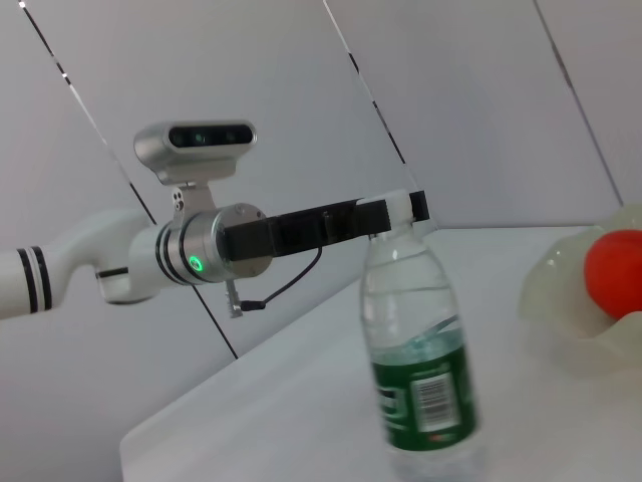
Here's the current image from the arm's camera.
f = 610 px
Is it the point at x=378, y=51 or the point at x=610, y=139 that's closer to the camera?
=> The point at x=610, y=139.
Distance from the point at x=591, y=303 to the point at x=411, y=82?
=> My estimate is 0.474 m.
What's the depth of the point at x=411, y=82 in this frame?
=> Roughly 0.879 m from the viewpoint.
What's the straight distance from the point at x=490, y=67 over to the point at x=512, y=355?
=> Around 0.359 m, point to point.
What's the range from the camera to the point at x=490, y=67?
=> 0.726 m.
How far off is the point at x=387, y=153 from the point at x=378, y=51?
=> About 0.173 m, straight-line.
